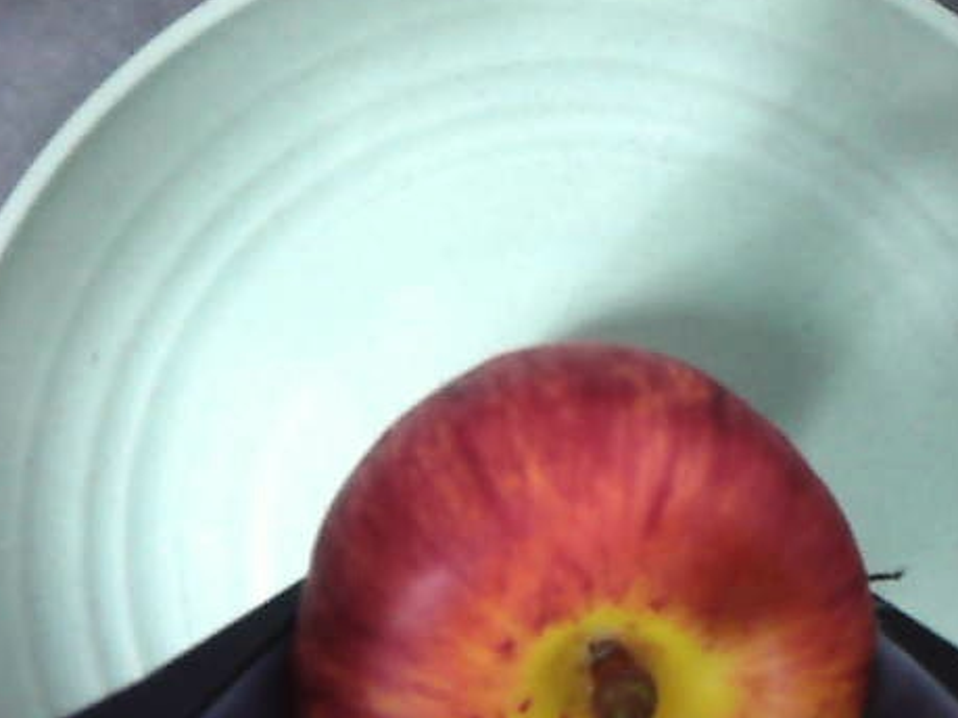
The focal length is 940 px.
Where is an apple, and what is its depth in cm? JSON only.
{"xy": [589, 608], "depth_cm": 9.6}
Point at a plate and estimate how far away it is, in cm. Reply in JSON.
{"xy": [445, 142], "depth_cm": 15.3}
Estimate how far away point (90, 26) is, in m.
0.162
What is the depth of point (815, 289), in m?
0.156
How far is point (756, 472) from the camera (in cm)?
10.2
